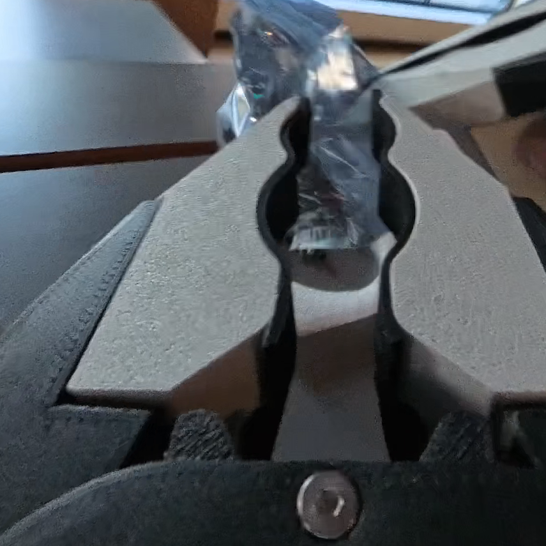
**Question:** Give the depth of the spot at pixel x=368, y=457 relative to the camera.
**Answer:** 0.259m

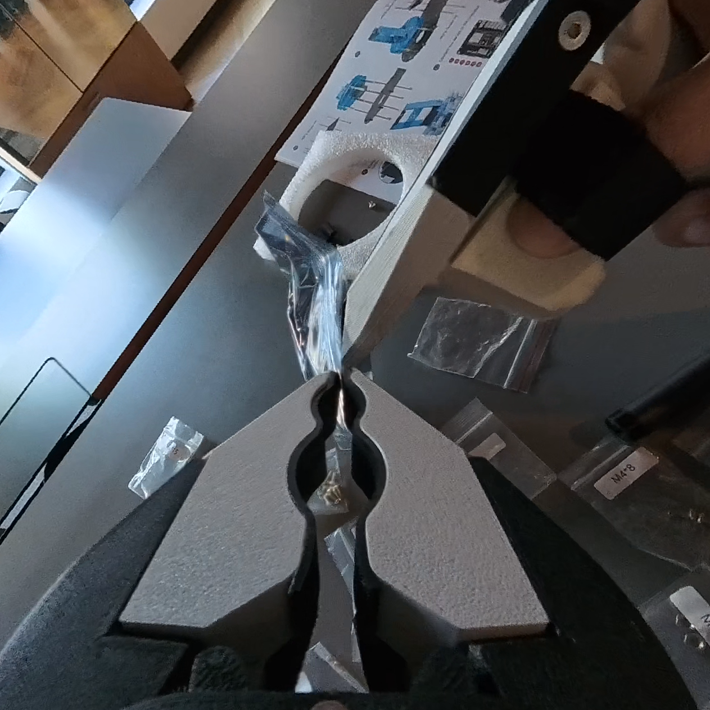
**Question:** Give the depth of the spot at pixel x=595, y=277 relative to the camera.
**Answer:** 0.130m

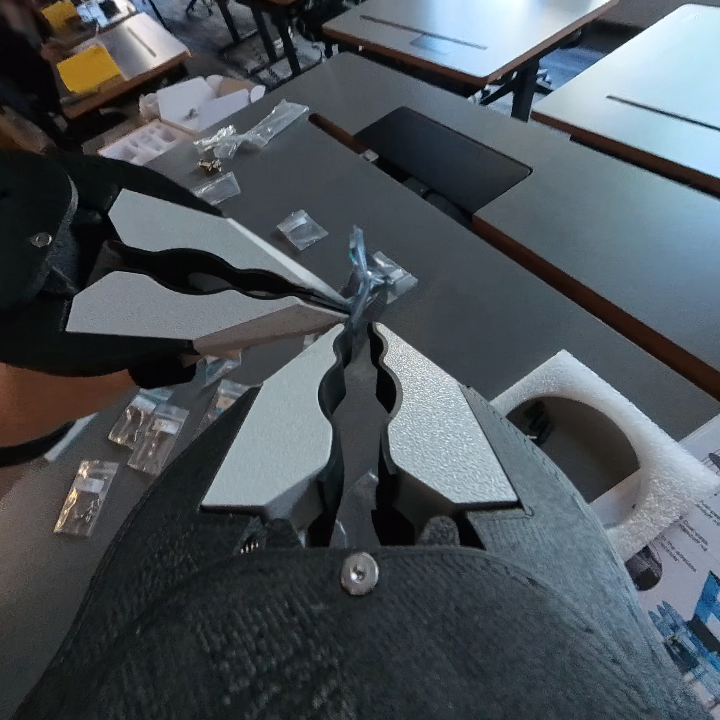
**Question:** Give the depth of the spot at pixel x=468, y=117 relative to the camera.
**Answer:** 0.431m

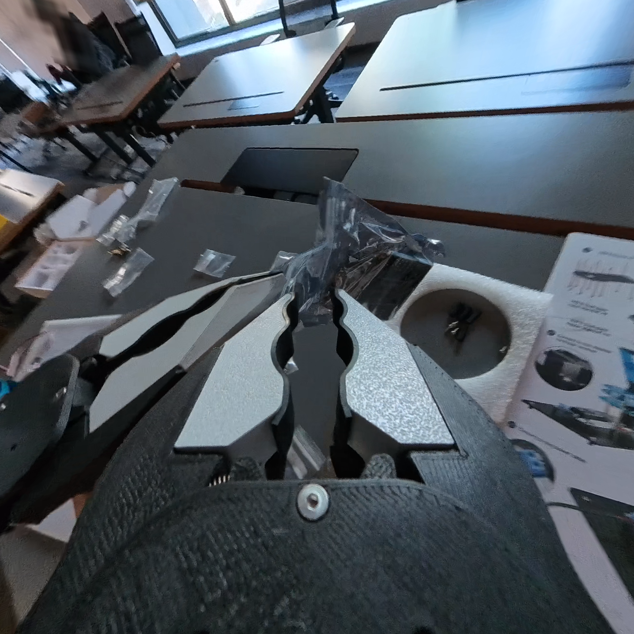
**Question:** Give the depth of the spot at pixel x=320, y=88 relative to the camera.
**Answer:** 1.489m

